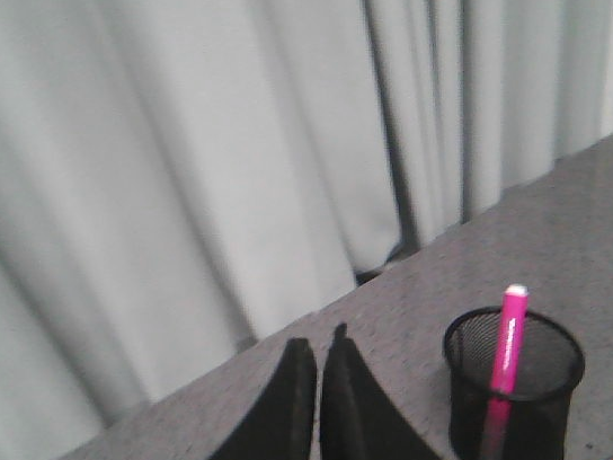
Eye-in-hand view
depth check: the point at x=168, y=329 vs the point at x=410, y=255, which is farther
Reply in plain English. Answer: The point at x=410, y=255, by depth.
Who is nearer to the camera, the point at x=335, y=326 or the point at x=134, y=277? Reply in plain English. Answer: Going with the point at x=134, y=277.
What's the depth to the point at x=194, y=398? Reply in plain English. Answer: It's roughly 0.501 m from the lens.
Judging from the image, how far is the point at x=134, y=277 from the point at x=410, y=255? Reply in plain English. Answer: Looks like 0.345 m.
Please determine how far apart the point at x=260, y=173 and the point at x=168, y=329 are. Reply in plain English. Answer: Roughly 0.157 m.
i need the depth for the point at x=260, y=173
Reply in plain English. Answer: 0.473 m.
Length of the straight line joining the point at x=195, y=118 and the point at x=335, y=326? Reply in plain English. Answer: Approximately 0.247 m.
